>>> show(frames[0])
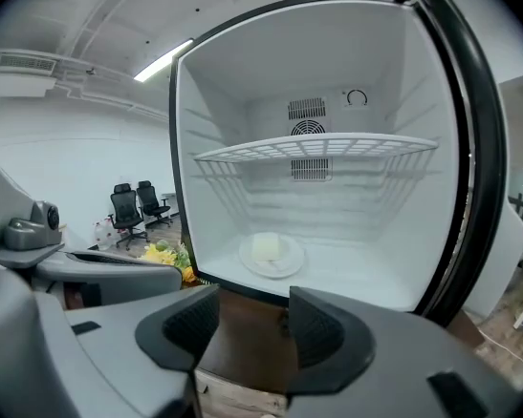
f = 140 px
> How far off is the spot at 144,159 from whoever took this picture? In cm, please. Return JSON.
{"estimate_cm": 310.4}
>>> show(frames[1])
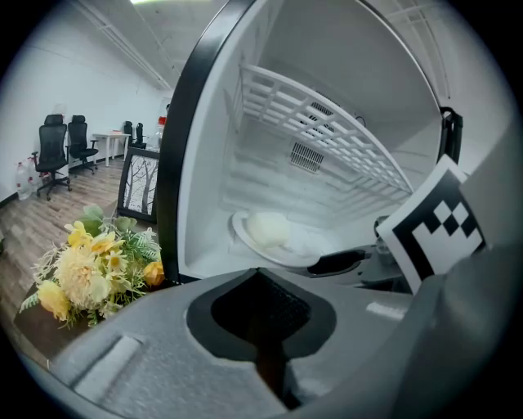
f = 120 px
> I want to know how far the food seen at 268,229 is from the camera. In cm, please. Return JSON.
{"estimate_cm": 18.8}
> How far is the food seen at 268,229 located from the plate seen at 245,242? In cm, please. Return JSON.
{"estimate_cm": 4.0}
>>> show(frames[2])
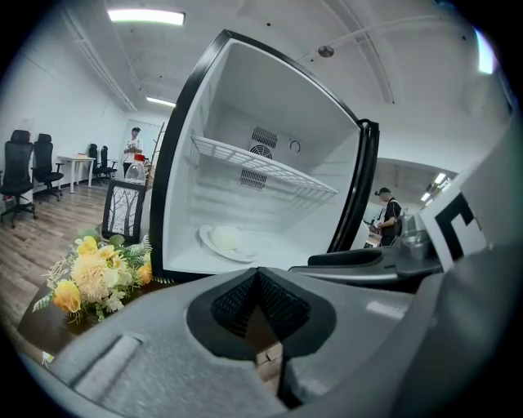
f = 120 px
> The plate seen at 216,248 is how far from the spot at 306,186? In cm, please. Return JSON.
{"estimate_cm": 31.9}
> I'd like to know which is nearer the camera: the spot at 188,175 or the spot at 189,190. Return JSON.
{"estimate": "spot at 188,175"}
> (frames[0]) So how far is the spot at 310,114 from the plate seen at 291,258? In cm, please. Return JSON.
{"estimate_cm": 33.1}
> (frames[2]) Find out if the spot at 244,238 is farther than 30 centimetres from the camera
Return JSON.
{"estimate": true}
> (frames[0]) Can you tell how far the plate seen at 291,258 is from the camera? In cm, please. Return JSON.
{"estimate_cm": 27.1}
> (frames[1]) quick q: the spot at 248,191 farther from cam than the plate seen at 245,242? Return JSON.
{"estimate": true}
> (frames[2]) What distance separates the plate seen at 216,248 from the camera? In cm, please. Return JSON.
{"estimate_cm": 24.9}
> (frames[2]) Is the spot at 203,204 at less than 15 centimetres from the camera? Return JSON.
{"estimate": false}
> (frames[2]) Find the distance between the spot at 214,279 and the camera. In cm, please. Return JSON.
{"estimate_cm": 8.1}
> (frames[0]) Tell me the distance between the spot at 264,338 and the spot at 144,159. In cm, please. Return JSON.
{"estimate_cm": 451.9}
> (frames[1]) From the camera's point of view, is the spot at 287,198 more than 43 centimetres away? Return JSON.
{"estimate": false}
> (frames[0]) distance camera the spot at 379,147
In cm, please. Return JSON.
{"estimate_cm": 17.0}
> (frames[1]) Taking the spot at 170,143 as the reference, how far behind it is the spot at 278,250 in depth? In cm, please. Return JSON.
{"estimate_cm": 11.8}
